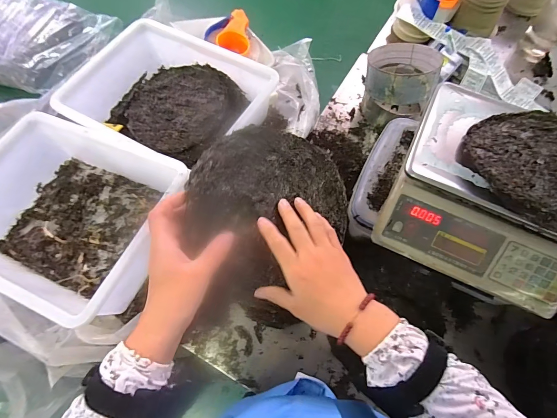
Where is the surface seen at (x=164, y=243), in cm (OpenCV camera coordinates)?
(-11.2, 3.4, 32.1)

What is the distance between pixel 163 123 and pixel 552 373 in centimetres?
88.9

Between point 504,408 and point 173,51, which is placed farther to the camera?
point 173,51

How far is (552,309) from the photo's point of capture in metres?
0.52

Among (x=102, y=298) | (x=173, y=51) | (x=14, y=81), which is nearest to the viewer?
(x=102, y=298)

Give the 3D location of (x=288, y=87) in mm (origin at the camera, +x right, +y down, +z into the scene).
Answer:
(25, -284, 749)

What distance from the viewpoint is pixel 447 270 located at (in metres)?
0.55

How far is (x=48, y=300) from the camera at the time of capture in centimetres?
47.3

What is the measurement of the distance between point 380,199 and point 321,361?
37.3 cm

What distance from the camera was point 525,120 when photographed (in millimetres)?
550

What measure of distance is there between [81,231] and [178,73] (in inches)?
14.90

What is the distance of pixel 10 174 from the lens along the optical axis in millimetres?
636

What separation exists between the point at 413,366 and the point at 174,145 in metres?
0.55

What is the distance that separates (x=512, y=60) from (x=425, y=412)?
1.28 metres

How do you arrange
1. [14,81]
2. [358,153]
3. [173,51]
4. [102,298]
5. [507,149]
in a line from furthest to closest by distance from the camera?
[14,81] → [358,153] → [173,51] → [507,149] → [102,298]

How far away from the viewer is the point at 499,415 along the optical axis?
0.25m

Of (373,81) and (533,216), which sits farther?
(373,81)

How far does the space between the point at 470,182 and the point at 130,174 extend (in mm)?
637

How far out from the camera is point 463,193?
516 millimetres

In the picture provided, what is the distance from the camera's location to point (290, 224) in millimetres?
372

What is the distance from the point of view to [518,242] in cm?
51.4

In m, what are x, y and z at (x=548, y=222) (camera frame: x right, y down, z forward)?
(0.420, 0.021, 0.470)
